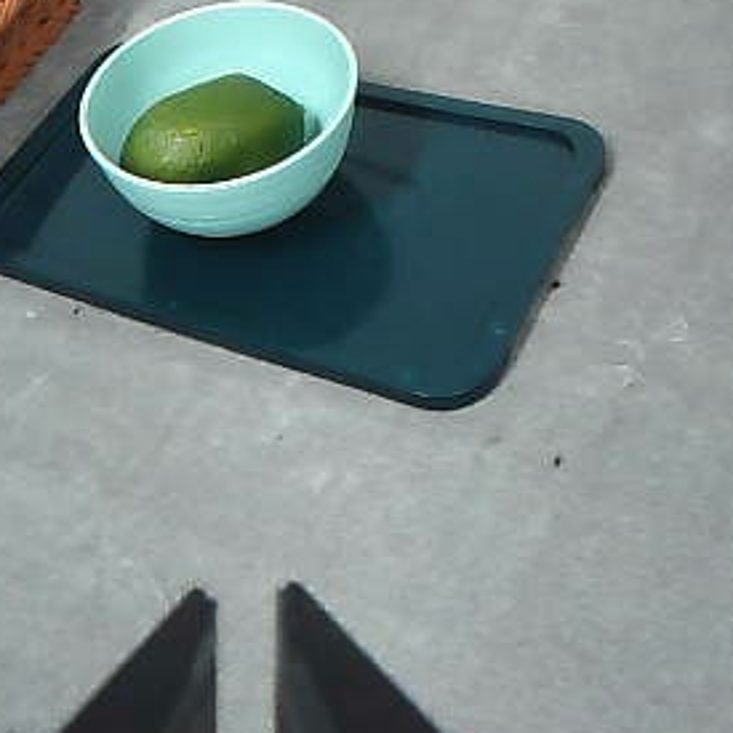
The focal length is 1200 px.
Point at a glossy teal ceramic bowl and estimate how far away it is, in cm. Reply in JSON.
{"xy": [225, 209], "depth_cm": 49.0}
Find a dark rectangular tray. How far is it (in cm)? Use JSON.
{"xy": [430, 251], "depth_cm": 50.3}
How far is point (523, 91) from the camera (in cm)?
55.8
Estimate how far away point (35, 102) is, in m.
0.626
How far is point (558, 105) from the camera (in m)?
0.548
